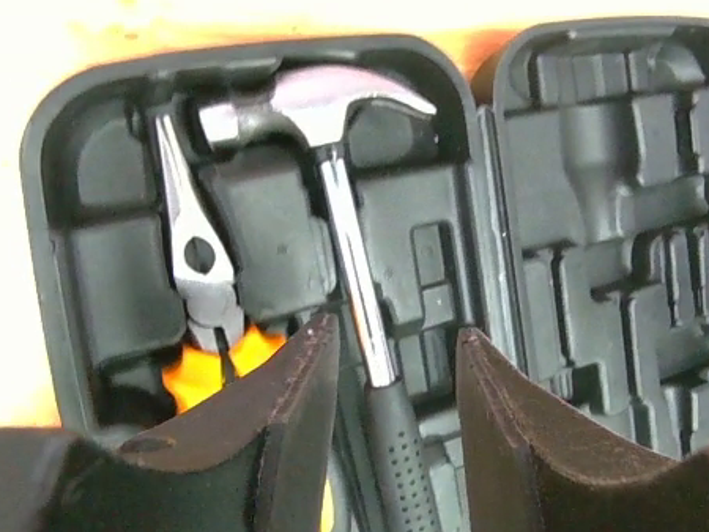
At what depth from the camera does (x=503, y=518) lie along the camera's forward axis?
0.07 metres

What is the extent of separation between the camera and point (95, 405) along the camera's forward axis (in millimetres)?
179

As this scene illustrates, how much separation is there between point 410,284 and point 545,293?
0.206 ft

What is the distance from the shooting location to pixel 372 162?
9.07 inches

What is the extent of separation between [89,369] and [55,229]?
0.04 m

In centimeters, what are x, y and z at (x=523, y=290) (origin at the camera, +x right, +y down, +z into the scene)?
(6.5, 0.9, 23.3)

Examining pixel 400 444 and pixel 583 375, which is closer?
pixel 400 444

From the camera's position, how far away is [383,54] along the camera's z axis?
20.1 cm

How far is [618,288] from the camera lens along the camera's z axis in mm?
268

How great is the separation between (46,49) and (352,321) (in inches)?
5.05

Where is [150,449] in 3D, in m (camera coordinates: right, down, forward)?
(-0.024, 0.021, 0.073)

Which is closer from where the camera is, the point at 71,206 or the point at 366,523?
the point at 71,206

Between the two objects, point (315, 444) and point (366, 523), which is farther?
point (366, 523)

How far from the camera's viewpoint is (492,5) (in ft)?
0.82

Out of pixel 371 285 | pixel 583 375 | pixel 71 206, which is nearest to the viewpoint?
pixel 71 206

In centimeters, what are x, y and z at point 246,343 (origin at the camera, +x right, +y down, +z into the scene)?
(-3.4, 2.5, 20.1)

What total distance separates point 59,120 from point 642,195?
237 mm

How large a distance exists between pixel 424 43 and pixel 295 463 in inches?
6.15

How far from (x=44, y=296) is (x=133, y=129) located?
58mm

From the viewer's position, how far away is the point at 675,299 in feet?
0.89

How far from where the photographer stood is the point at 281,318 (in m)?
0.21

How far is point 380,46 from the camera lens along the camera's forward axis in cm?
19.8

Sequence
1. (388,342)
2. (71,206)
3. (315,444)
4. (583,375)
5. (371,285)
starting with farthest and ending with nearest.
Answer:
(583,375), (388,342), (371,285), (71,206), (315,444)
